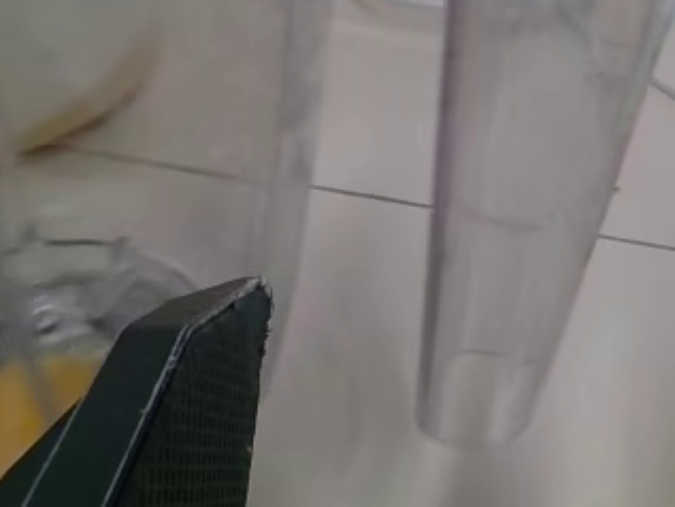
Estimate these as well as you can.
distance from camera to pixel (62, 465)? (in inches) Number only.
2.5
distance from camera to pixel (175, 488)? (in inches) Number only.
2.8
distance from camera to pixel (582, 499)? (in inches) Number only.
7.6
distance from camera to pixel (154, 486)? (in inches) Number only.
2.6
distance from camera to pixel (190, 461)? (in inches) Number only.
2.9
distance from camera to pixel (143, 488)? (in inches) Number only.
2.5
